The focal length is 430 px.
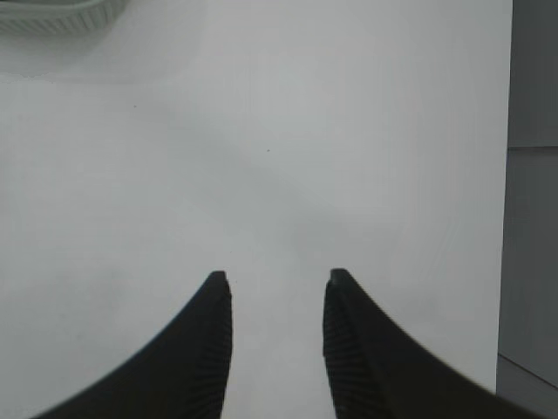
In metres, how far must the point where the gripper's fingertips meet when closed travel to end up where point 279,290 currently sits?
0.23

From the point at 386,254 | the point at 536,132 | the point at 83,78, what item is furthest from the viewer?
the point at 536,132

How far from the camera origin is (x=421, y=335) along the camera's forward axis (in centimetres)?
38.8

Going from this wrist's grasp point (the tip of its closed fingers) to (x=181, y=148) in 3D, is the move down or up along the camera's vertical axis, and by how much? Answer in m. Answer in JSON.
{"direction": "up", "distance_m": 0.058}

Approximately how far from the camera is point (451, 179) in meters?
0.38

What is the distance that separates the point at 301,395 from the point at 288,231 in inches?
5.47

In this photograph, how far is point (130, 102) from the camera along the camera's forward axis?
0.986 ft

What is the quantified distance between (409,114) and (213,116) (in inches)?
6.54

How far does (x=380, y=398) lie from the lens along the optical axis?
6.5 cm

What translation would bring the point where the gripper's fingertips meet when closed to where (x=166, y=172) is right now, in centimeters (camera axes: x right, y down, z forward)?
(-8.2, -4.1, 19.0)

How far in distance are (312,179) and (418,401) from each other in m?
0.28

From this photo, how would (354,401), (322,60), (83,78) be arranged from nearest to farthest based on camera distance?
(354,401) → (83,78) → (322,60)

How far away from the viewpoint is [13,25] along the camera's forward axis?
0.771ft

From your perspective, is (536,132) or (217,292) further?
(536,132)

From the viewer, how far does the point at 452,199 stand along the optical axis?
385 mm

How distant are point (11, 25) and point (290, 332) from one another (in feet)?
0.92

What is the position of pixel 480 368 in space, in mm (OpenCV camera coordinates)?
(190, 167, 411)

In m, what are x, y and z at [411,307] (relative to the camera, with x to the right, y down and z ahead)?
(0.116, 0.101, 0.383)

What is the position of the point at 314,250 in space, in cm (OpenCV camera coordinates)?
(2.7, 4.6, 35.0)

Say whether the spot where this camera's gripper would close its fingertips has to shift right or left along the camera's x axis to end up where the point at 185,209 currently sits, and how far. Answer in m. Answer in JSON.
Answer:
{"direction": "left", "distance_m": 0.070}

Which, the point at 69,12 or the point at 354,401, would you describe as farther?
the point at 69,12

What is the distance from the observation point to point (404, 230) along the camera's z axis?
374 millimetres

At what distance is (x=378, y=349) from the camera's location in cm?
7.9

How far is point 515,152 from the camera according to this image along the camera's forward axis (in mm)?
626

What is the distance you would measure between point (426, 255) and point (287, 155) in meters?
0.16

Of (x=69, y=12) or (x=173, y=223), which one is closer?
(x=69, y=12)

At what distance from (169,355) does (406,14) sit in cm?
35.1
